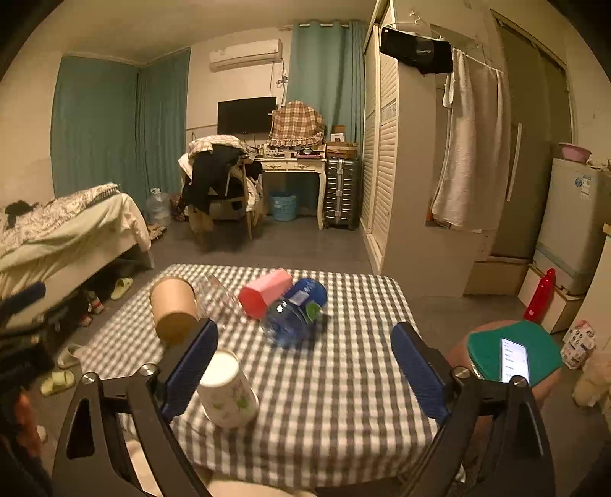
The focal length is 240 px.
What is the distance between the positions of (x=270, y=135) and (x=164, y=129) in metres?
1.743

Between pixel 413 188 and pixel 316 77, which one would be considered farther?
pixel 316 77

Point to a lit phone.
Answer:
(516,359)

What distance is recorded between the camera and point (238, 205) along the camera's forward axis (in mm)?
2382

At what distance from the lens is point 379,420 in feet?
0.726

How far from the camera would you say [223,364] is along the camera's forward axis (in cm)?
21.3

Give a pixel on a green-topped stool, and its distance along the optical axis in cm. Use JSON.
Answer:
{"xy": [493, 352], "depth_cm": 34.1}

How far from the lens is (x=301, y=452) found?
0.624 feet

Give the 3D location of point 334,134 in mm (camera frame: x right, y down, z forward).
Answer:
(322, -1344, 2330)

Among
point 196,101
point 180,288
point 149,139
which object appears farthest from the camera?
point 149,139

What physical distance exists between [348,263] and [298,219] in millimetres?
1134

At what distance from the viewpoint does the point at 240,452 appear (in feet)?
0.623

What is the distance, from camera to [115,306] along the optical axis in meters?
1.102

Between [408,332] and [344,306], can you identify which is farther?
[344,306]

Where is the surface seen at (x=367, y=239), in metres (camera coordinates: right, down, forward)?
(0.523, -0.145, 1.922)

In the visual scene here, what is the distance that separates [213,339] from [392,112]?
1.636 metres

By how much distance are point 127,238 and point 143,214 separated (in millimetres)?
1727

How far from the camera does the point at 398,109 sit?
2.991ft

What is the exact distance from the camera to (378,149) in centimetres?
167.7
